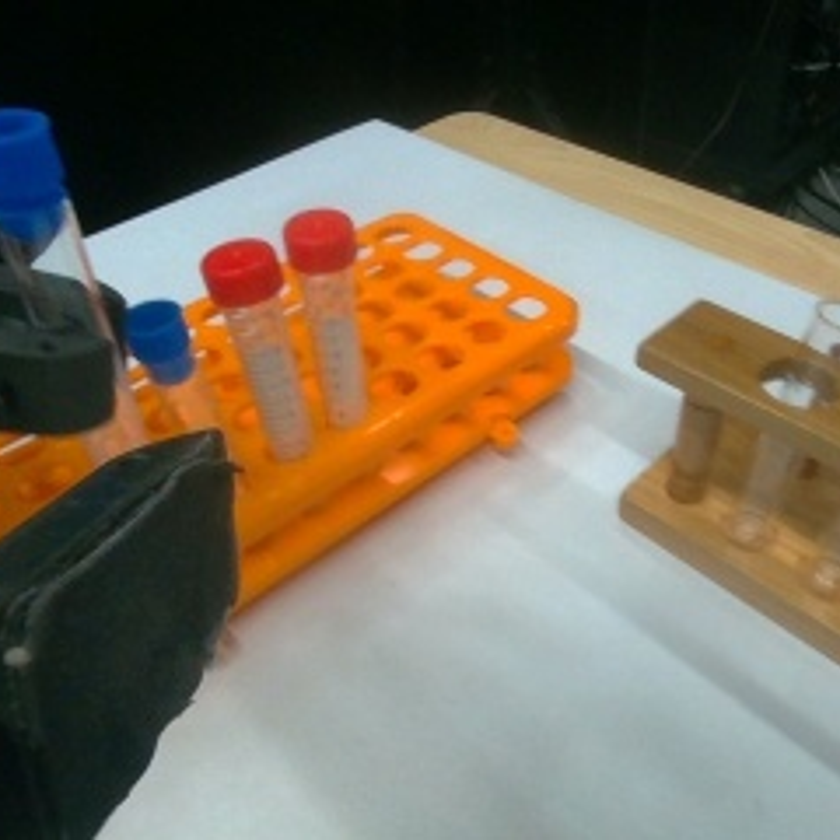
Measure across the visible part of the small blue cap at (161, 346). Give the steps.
Actual size ≈ 2.2 cm
Edges: (146, 302), (173, 381)
Apparent size = sqrt((173 - 146)^2 + (381 - 302)^2) = 83 px
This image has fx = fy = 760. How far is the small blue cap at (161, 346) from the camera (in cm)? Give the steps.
Depth = focal length * actual size / apparent size = 760 * 2.2 / 83 = 20.1 cm
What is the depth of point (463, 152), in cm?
58.4
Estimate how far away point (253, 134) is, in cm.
120.4
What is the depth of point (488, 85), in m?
1.556
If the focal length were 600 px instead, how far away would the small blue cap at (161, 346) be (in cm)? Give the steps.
Depth = focal length * actual size / apparent size = 600 * 2.2 / 83 = 15.9 cm
